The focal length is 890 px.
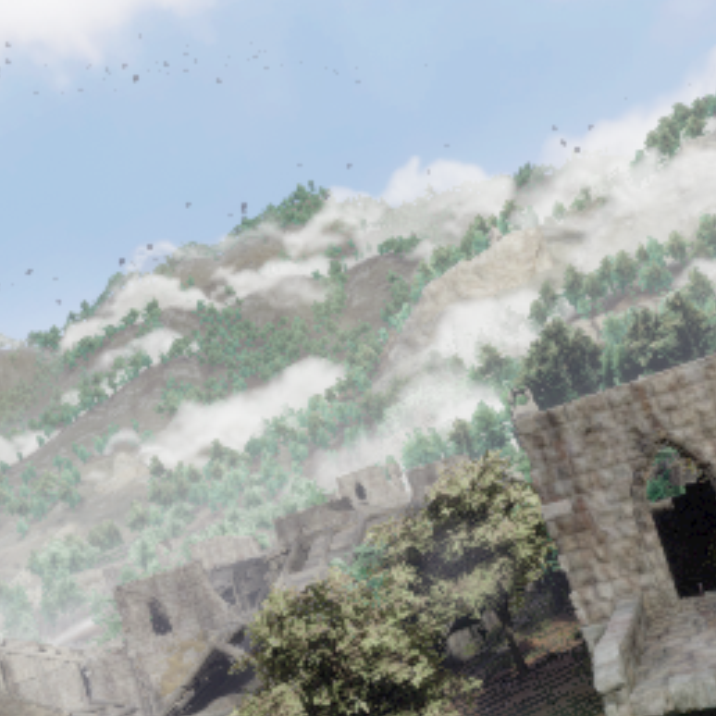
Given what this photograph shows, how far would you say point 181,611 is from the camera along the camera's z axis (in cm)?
6126

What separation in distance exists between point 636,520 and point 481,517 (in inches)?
550

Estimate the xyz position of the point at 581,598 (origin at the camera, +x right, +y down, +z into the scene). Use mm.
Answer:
(5218, 5793, 20037)

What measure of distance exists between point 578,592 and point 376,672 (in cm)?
505

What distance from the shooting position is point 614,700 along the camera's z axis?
1425 centimetres

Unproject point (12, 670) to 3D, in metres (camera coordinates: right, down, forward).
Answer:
(-26.95, 25.23, 68.56)

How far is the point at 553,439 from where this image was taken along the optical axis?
20.5 meters

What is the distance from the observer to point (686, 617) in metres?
18.7

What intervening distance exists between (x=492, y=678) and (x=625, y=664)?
2236 centimetres

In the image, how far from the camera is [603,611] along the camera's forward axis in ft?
65.0

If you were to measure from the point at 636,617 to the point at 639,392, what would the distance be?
16.7 feet

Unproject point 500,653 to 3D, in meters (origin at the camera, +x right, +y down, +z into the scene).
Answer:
(7.28, 15.40, 43.49)

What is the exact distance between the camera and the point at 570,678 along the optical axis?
3037 centimetres

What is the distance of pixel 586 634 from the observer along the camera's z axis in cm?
1990

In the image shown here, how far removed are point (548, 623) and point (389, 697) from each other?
24086mm

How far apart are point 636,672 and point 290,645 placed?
8.60 m

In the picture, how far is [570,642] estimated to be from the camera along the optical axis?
3562 centimetres

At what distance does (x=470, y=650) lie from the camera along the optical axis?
158ft
